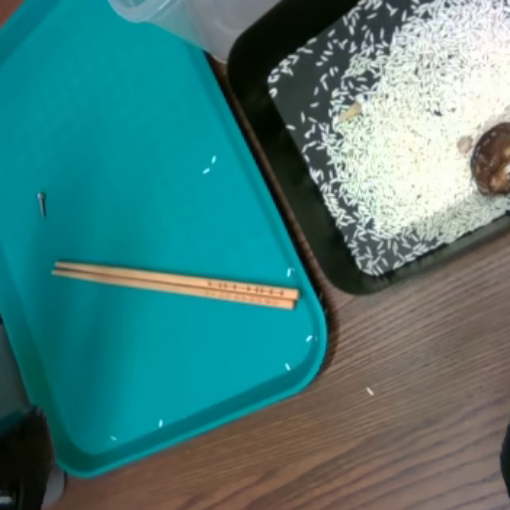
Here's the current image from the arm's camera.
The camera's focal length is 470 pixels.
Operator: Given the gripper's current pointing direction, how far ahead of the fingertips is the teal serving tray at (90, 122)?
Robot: 354 millimeters
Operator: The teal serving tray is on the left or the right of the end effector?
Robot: Left
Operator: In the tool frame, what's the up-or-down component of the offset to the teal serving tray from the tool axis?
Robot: 9 millimeters up
